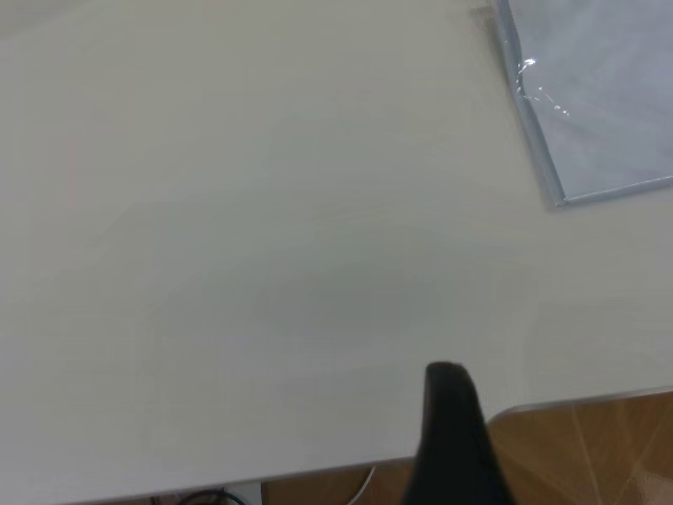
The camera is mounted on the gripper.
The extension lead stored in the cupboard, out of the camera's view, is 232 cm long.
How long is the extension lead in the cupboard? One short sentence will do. The extension lead is 232 cm long.
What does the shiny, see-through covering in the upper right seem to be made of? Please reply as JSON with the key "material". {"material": "plastic"}
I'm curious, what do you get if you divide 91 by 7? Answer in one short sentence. Dividing 91 by 7 gives 13.
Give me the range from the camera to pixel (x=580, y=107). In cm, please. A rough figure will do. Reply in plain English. About 56 centimeters.
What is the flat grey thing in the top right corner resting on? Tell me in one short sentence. It is resting on the pale white tabletop.
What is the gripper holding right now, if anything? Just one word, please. Nothing
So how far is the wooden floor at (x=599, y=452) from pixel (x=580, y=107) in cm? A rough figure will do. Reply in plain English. I'd say 79 centimeters.
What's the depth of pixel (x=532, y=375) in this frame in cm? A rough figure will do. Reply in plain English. About 47 centimeters from the camera.
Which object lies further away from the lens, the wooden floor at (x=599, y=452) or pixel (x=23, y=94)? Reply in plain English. The wooden floor at (x=599, y=452) lies farther out.
